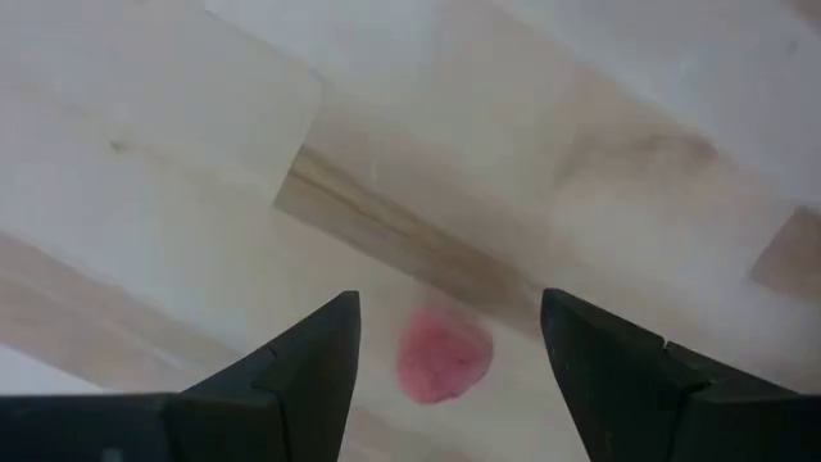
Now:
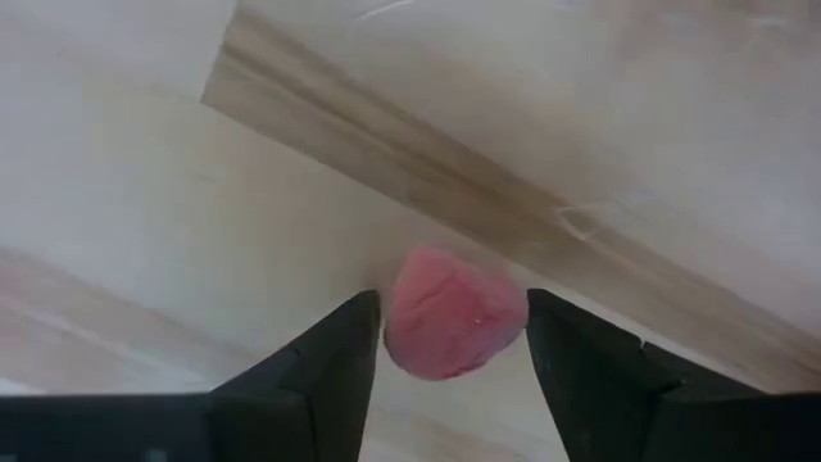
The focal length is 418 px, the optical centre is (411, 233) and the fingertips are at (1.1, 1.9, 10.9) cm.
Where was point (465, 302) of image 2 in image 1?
[450, 347]
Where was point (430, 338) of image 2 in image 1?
[422, 372]
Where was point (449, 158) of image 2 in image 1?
[444, 245]
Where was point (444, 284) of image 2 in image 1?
[436, 333]
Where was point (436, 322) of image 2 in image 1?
[428, 360]
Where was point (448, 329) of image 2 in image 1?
[435, 366]
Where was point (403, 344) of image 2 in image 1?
[404, 376]
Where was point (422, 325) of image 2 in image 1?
[417, 362]
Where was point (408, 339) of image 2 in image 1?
[407, 372]
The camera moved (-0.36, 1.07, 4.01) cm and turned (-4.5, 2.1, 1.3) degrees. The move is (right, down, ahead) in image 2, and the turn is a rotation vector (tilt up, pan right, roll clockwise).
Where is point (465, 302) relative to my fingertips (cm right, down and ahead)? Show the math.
Match in image 1: (450, 347)
Lens distortion: small
Without the rotation = (450, 347) rotated by (4.5, -2.1, -1.3) degrees = (436, 311)
Parallax in x = 436 − 465 = -29 px
Pixels from centre = 436 − 411 = 25 px
Depth = (focal length × move right − pixels from centre × move ahead) / parallax = (418 × (-0.36) − 25 × 4.01) / (-29) = (-150.48 − 100.25) / (-29) = -250.73 / (-29) = 8.6 cm
Right of the camera = (x − centre x) × depth / focal length = (465 − 411) × 8.6 / 418 = 1.1 cm
Down from the camera = (y − centre y) × depth / focal length = (302 − 233) × 8.6 / 418 = 1.4 cm
Offset = (right, down, depth) − fingertips = (1.1, 1.4, 8.6) − (1.1, 1.9, 10.9) = (0.0, -0.5, -2.3) cm
If I closed now, would that point be between the fingertips? maybe
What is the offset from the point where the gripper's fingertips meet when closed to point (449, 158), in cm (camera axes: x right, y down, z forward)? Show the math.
Match in image 1: (444, 245)
Lens distortion: small
Without the rotation = (444, 245) rotated by (4.5, -2.1, -1.3) degrees = (429, 212)
Parallax in y = 212 − 158 = 54 px
Pixels from centre = 212 − 233 = -21 px
Depth = (focal length × move down − pixels from centre × move ahead) / parallax = (418 × 1.07 − (-21) × 4.01) / 54 = (447.26 − (-84.21)) / 54 = 531.47 / 54 = 9.8 cm
Right of the camera = (x − centre x) × depth / focal length = (449 − 411) × 9.8 / 418 = 0.9 cm
Down from the camera = (y − centre y) × depth / focal length = (158 − 233) × 9.8 / 418 = -1.8 cm
Offset = (right, down, depth) − fingertips = (0.9, -1.8, 9.8) − (1.1, 1.9, 10.9) = (-0.2, -3.7, -1.1) cm
If I closed now, would that point be between the fingertips? no
